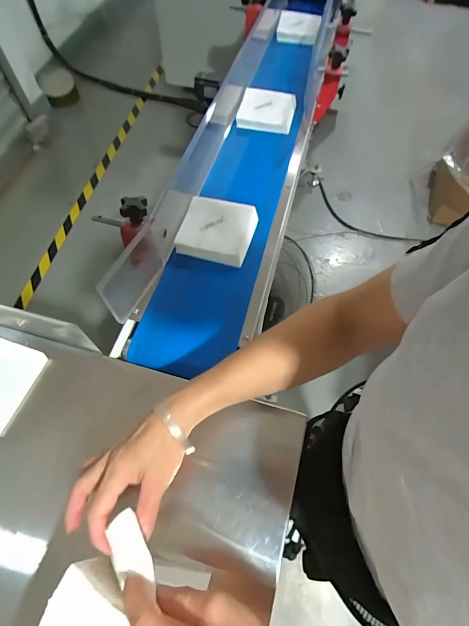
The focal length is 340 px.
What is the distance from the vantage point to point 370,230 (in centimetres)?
167.7

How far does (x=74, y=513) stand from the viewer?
32.6cm

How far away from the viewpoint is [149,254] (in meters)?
0.517

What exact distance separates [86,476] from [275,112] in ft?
2.557

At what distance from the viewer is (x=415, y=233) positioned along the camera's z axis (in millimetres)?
1655

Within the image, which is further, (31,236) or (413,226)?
(31,236)

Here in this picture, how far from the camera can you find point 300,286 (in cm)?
115.6

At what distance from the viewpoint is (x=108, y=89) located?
2.048 metres

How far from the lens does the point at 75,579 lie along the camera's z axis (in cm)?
27.6

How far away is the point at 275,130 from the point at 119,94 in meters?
1.821

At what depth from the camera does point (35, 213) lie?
1852mm

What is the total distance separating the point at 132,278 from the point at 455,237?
0.401 metres

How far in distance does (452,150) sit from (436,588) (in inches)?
67.12

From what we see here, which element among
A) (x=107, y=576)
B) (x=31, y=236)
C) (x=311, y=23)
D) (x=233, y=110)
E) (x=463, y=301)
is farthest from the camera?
(x=31, y=236)

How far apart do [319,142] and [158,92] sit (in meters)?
1.072

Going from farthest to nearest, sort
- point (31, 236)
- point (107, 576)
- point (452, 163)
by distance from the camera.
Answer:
point (31, 236) > point (452, 163) > point (107, 576)

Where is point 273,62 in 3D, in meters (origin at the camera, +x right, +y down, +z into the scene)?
(0.099, -0.638, 0.857)

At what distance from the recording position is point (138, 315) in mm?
532

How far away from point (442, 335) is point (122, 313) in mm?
418

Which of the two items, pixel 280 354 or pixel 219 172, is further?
pixel 219 172

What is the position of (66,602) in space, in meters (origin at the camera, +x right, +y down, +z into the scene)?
(-0.135, 0.232, 0.269)

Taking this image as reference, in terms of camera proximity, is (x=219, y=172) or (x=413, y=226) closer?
(x=219, y=172)

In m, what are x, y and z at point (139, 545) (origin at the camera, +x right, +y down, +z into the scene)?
(-0.082, 0.202, 0.292)
